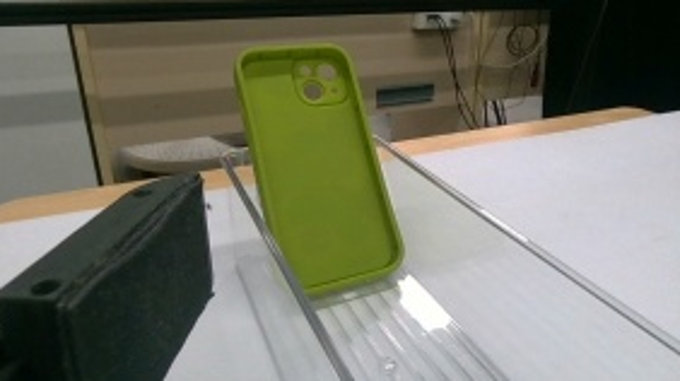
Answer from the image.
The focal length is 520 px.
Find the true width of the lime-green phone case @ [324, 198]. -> 7.5 centimetres
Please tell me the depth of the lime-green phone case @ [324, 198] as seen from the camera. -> 31.4 centimetres
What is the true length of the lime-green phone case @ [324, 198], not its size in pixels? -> 15.2 centimetres
